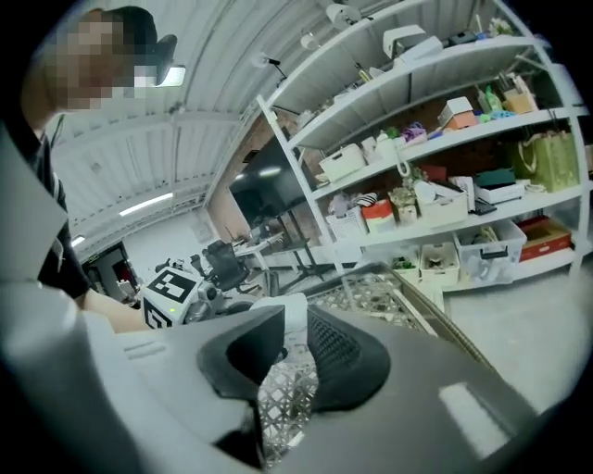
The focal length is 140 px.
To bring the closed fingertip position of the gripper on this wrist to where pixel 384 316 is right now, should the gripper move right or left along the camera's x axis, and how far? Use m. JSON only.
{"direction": "right", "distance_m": 0.230}

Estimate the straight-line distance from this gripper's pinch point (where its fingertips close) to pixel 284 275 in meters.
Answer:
2.45

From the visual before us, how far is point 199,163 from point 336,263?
337.8 centimetres

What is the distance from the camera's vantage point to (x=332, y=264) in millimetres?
1906

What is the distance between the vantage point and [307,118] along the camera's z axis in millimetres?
858

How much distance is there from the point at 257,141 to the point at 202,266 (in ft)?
11.75

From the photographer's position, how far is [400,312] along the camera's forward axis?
0.901 feet

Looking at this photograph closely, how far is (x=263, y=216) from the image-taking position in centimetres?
170.4

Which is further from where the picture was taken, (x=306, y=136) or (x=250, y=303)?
(x=306, y=136)

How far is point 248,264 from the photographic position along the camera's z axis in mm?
3598

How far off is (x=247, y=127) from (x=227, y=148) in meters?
0.66

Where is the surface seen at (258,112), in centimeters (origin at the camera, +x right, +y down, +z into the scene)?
(-52.3, -177.4, 155.3)

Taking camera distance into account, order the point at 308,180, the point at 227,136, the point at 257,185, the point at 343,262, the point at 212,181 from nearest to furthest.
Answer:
the point at 308,180 < the point at 257,185 < the point at 343,262 < the point at 227,136 < the point at 212,181

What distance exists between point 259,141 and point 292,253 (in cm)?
185.0

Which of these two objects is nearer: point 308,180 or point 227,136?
point 308,180

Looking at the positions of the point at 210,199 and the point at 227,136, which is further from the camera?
the point at 210,199

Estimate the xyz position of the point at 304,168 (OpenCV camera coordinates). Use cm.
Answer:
(6.9, -57.5, 108.1)

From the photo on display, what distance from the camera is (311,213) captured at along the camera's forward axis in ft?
6.06

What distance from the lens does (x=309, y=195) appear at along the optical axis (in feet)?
3.28

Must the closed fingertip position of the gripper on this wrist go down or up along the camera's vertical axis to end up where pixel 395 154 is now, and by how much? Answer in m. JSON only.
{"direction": "up", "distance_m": 0.484}

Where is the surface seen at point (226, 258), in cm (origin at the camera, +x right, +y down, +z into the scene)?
(-121.7, 37.2, 229.3)

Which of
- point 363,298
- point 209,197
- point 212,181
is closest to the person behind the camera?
point 363,298

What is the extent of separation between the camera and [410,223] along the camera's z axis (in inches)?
28.90

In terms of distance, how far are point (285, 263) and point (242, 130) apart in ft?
7.91

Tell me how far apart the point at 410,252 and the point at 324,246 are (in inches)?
43.25

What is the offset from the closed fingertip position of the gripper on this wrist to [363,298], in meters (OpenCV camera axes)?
(0.214, 0.134, 0.277)

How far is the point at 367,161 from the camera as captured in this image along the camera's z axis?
732 millimetres
